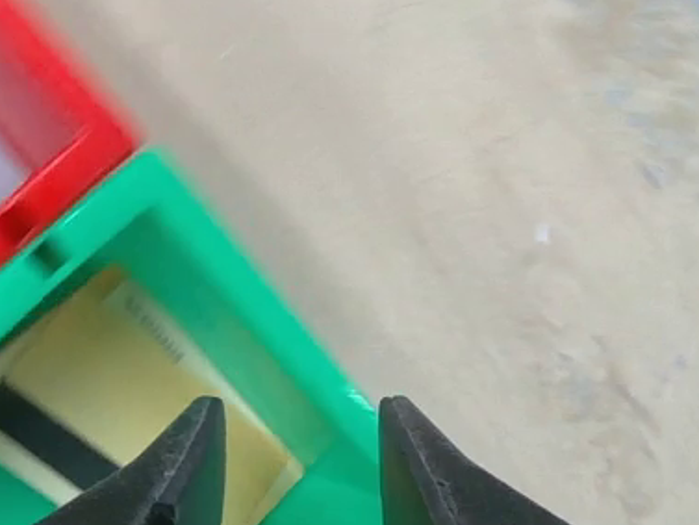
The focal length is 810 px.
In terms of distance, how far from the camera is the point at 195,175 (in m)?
0.270

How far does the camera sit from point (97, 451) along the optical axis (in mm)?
233

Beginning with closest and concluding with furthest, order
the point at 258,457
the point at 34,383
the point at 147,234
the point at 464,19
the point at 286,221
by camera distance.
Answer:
1. the point at 147,234
2. the point at 34,383
3. the point at 258,457
4. the point at 286,221
5. the point at 464,19

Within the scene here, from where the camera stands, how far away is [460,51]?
32.1cm

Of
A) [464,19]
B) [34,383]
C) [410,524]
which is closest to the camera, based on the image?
[410,524]

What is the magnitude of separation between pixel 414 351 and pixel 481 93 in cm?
10.5

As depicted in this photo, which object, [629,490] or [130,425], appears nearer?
[130,425]

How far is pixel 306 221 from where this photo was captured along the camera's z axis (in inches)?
11.23

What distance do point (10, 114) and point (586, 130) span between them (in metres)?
0.226

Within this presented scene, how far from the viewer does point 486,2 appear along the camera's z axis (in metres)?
0.329

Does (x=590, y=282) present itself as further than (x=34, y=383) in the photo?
Yes

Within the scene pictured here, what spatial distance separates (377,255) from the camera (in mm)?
295

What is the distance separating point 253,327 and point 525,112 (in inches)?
7.18

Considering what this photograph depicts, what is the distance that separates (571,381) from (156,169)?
0.205 metres

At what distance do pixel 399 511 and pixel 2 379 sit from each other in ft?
0.524

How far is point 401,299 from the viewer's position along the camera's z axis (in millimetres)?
297

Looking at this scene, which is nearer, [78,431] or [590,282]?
[78,431]

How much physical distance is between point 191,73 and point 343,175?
0.063 meters

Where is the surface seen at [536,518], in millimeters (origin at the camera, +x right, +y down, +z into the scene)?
(21, 28, 88)

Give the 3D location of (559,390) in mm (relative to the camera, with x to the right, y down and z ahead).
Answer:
(83, 51, 322)

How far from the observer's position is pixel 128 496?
0.300 feet

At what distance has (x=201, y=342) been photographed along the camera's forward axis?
245 mm

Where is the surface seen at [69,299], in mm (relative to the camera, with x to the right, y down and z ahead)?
(-83, 11, 235)
